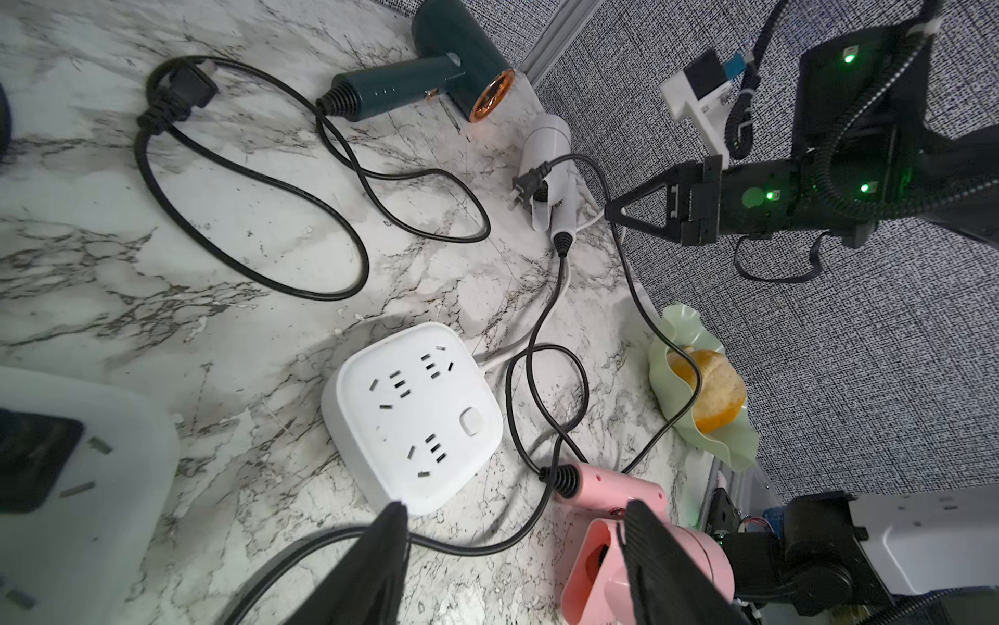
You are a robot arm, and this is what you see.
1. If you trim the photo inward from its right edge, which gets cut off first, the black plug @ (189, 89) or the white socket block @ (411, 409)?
the white socket block
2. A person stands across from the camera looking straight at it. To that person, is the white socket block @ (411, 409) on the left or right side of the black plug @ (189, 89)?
left
